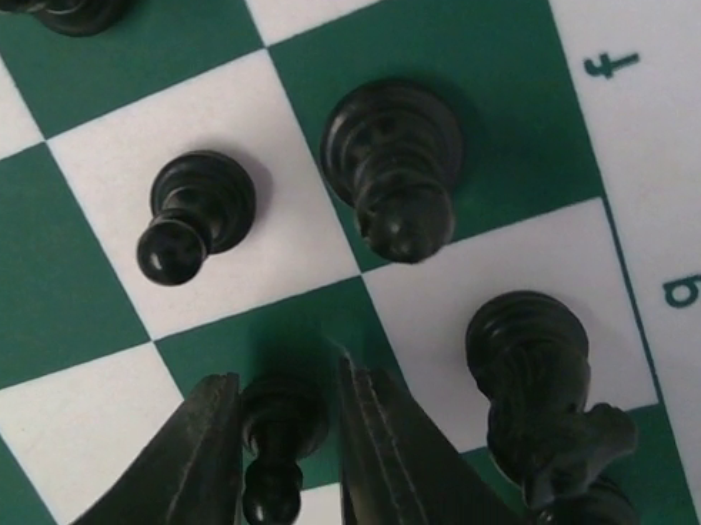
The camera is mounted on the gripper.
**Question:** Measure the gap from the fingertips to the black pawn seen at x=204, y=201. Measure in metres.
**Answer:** I estimate 0.036 metres.

